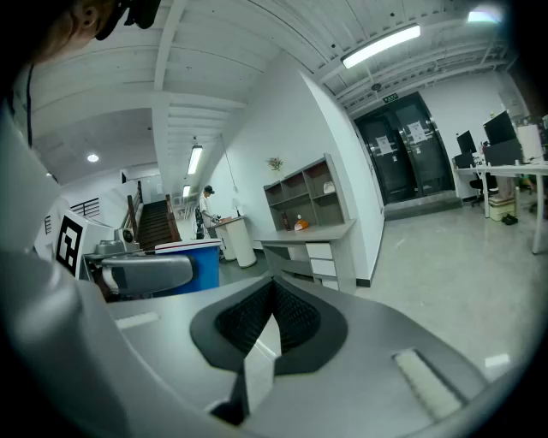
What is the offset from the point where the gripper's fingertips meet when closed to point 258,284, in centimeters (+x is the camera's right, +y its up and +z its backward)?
(-0.5, 0.1, 1.5)

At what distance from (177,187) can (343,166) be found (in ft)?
15.676

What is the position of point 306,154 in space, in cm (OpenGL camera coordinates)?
(33.0, 63.6, -124.1)

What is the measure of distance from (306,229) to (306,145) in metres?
0.865

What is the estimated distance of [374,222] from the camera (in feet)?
4.885

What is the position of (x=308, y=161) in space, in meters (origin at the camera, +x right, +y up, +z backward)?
(0.354, 0.561, -1.243)

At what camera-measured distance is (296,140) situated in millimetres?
1268

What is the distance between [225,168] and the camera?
2.582 metres

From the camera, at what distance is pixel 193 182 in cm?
412.7

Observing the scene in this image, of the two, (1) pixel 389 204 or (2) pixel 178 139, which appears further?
(1) pixel 389 204

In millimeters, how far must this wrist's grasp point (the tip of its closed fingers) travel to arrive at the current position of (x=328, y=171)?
1237

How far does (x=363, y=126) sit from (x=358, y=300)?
13.361 feet

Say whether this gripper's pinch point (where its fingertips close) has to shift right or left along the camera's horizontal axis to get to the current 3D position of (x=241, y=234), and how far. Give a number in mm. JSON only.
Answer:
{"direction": "left", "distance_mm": 509}

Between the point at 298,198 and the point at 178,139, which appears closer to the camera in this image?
the point at 298,198

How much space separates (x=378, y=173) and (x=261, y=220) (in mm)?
3087

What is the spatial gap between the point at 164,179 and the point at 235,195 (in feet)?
7.811

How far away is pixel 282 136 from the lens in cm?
138.3

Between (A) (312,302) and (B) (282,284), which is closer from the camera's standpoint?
(A) (312,302)

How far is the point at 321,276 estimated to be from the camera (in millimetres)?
961

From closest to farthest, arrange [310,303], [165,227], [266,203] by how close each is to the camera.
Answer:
[310,303], [266,203], [165,227]

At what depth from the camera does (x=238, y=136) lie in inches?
79.15

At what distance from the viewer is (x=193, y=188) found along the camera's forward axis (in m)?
4.220

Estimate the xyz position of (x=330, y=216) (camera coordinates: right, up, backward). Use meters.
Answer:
(0.560, -0.009, -1.234)

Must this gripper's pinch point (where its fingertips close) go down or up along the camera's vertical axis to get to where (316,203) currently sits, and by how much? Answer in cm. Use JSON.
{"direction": "up", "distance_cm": 17.9}

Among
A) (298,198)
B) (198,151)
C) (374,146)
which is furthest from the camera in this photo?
(374,146)

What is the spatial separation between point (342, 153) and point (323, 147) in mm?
185

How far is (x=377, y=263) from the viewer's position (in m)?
1.340
